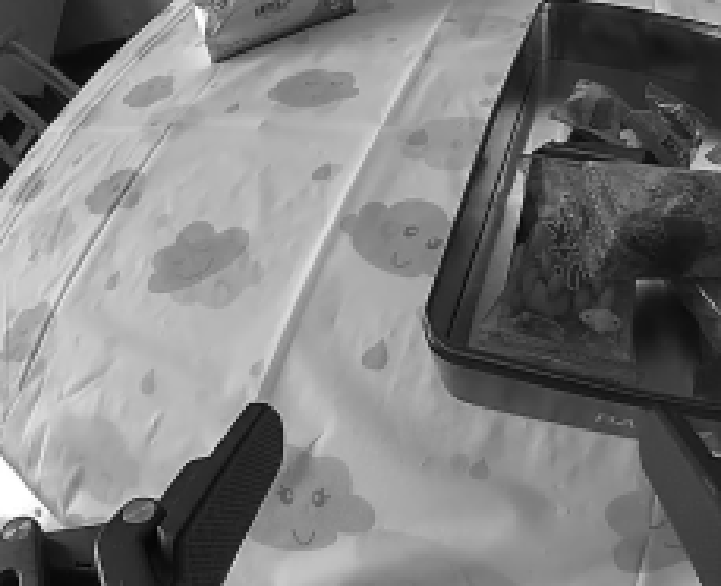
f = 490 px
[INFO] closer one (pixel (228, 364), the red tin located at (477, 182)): The red tin located at (477, 182).
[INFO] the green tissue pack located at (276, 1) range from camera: 34.6 cm.
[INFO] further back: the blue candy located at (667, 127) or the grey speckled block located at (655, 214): The blue candy.
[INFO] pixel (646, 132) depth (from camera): 20.2 cm.
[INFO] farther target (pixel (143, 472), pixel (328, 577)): Pixel (143, 472).
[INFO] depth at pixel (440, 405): 18.9 cm.
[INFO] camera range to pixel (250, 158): 29.8 cm.
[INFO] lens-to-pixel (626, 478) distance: 15.3 cm.
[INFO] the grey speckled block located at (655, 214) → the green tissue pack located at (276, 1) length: 34.5 cm.
